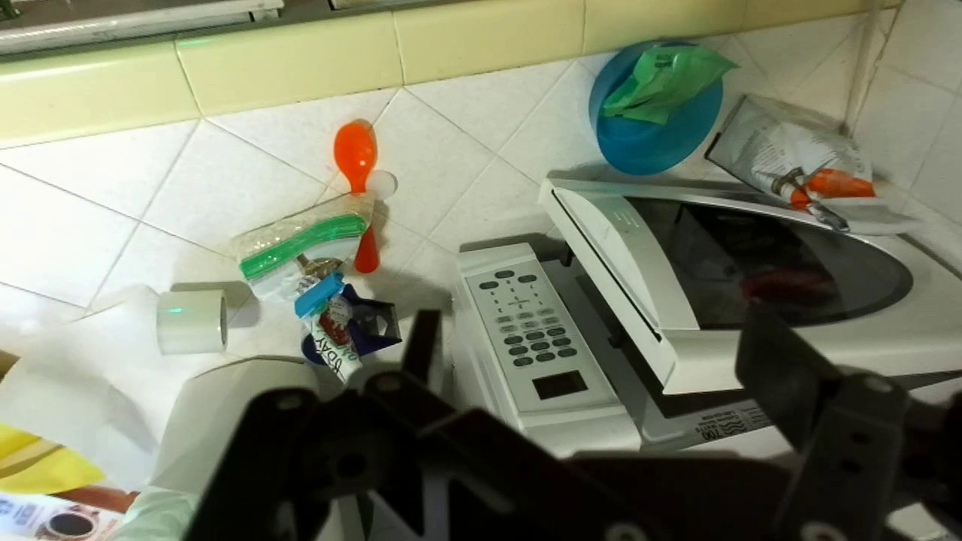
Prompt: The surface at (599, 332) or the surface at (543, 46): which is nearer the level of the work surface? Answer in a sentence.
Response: The surface at (543, 46) is lower.

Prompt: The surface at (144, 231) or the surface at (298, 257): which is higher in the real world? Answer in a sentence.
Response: The surface at (298, 257) is higher.

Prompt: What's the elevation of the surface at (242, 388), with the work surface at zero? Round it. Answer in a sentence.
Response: It's 5 cm up.

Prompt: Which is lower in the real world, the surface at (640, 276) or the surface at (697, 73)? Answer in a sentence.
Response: It's the surface at (697, 73).

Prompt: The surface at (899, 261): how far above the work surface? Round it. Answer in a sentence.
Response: Its height is 14 cm.

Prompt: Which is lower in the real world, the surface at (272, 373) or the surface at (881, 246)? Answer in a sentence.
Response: The surface at (272, 373) is lower.

